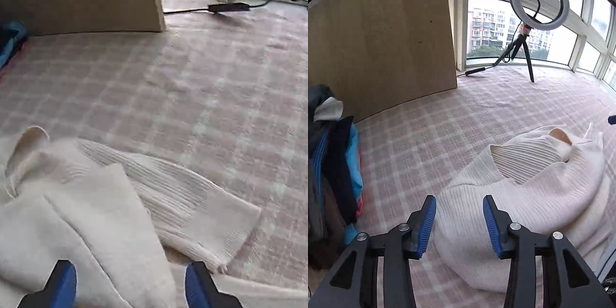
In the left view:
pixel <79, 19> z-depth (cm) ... 49.4
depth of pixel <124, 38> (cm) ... 46.4
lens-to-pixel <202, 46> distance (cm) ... 39.9
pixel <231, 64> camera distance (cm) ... 36.4
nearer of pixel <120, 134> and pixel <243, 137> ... pixel <243, 137>
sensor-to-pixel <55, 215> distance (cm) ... 20.4
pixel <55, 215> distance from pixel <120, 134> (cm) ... 15.2
